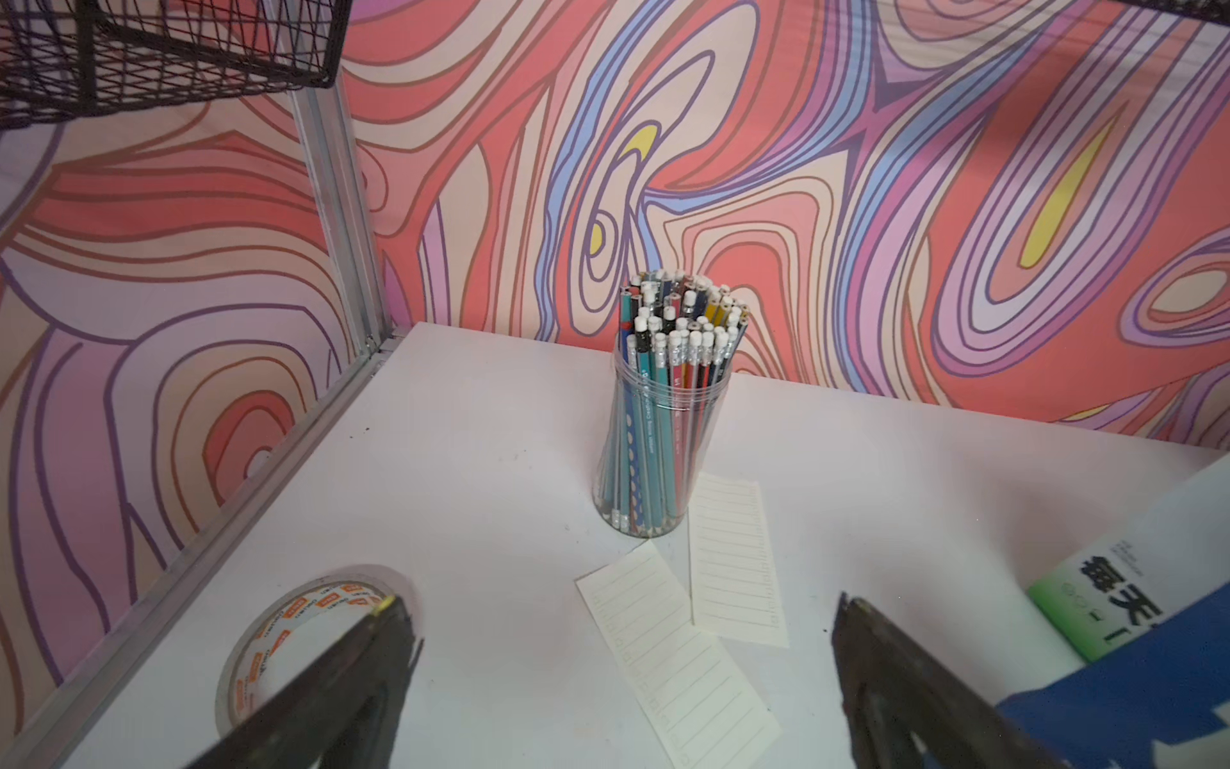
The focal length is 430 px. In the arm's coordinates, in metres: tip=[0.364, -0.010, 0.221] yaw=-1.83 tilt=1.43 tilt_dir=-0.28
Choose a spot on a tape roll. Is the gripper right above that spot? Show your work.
Tape roll: at (311, 638)
Where the gripper would land: below the image
Error right in the image ~ -0.154 m
Error up in the image ~ 0.077 m
Image right, in the arm's axes = (cos(yaw), sin(yaw)) = (cos(-1.83), sin(-1.83)) = (-0.256, -0.967)
Image up, in the arm's axes = (-sin(yaw), cos(yaw)) = (0.967, -0.256)
Move = error right * image right + error up * image up = -0.154 * (-0.256, -0.967) + 0.077 * (0.967, -0.256) = (0.114, 0.129) m
Target = tip + move = (0.364, -0.010) + (0.114, 0.129) = (0.478, 0.119) m
Length of the move = sqrt(0.114**2 + 0.129**2) = 0.172 m
Lined up (within 0.02 m)? 0.172 >= 0.02, so no
